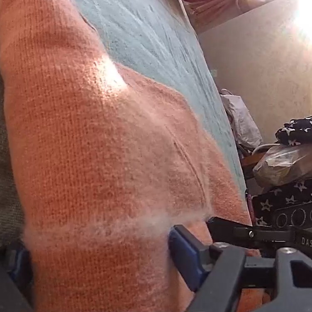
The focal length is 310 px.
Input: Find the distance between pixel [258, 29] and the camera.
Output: 1.8 m.
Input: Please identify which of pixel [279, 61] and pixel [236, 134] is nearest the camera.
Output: Pixel [236, 134].
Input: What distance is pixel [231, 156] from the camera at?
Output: 0.7 m.
